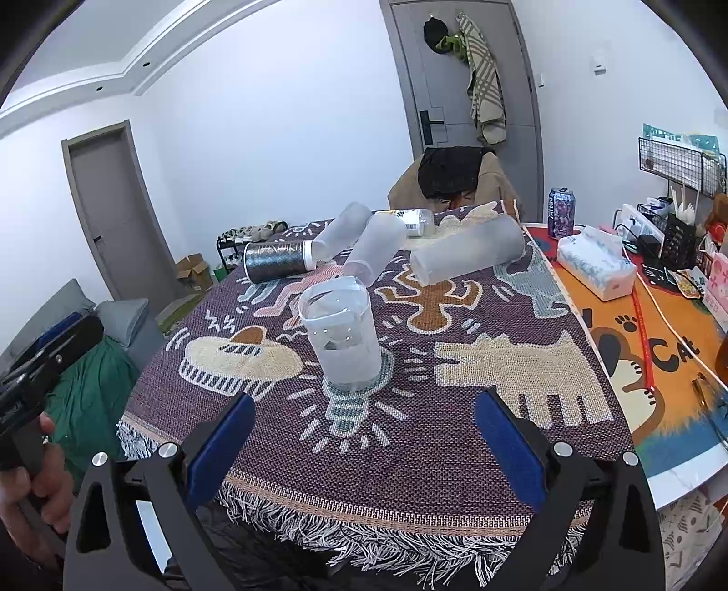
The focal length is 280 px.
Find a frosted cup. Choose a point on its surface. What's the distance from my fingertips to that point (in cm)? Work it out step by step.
Where the fingertips would meet: pixel (366, 388), depth ≈ 12.9 cm
Frosted cup: pixel (350, 329), depth ≈ 24.4 cm
Ahead = object depth − fingertip depth = 24.4 − 12.9 = 11.5 cm
Right of the fingertips ≈ -1.3 cm
Down from the fingertips ≈ -2.1 cm
Total distance = √(ahead² + right² + down²) = √(11.5² + (-1.3)² + (-2.1)²) = 11.8 cm
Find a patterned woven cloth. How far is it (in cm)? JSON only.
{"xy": [387, 477], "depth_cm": 20.5}
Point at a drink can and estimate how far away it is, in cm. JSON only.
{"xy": [562, 204], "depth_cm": 45.1}
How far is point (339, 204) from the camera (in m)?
1.951
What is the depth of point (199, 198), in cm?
209.4
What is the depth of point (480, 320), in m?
0.341
